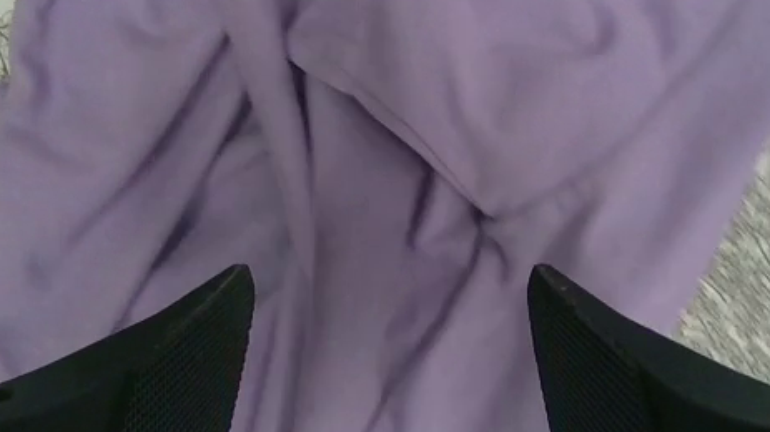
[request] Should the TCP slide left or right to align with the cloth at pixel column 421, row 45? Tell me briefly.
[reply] Right for the cloth at pixel column 421, row 45.
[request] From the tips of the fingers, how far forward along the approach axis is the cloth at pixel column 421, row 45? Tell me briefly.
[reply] About 4.0 inches, forward only.
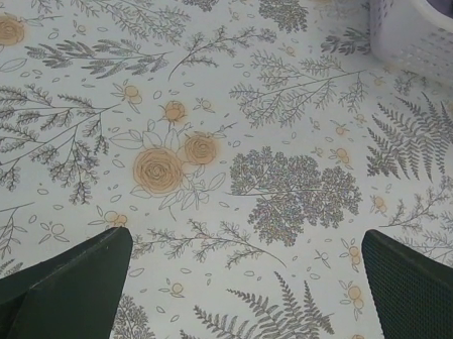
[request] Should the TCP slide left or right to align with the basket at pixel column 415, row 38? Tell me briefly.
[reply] Right for the basket.
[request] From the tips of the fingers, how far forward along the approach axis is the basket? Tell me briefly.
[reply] About 10.4 inches, forward only.
